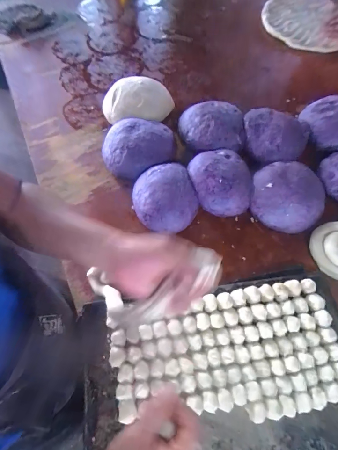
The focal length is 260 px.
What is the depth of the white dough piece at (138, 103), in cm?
68.5
